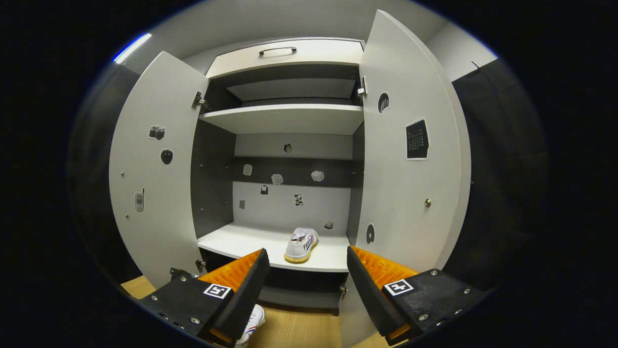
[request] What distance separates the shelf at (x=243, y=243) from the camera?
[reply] 42.4 cm.
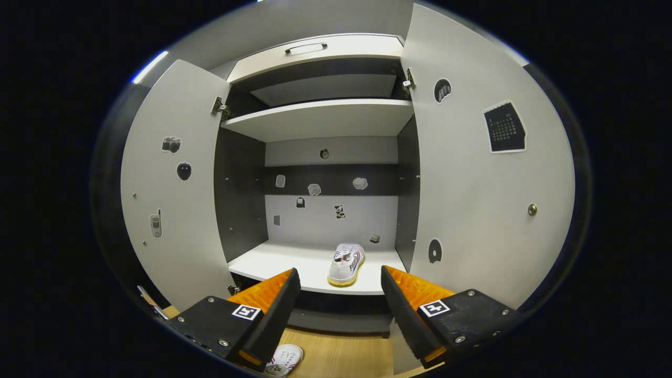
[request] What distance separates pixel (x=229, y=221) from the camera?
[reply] 39.5 cm.
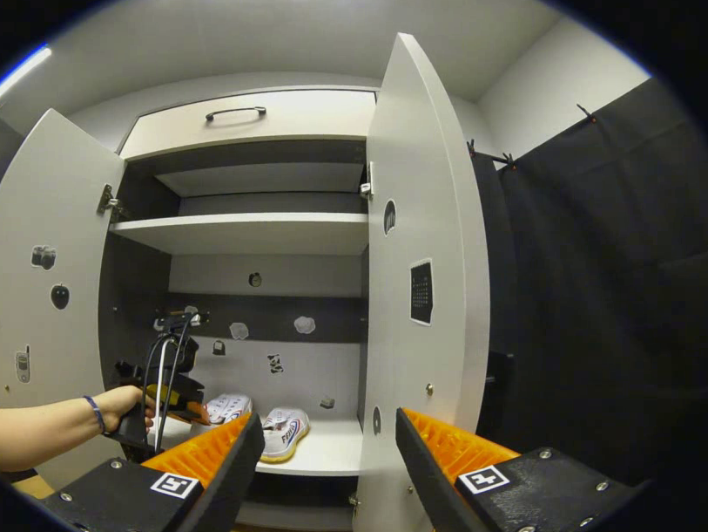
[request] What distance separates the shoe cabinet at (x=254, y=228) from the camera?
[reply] 41.8 cm.
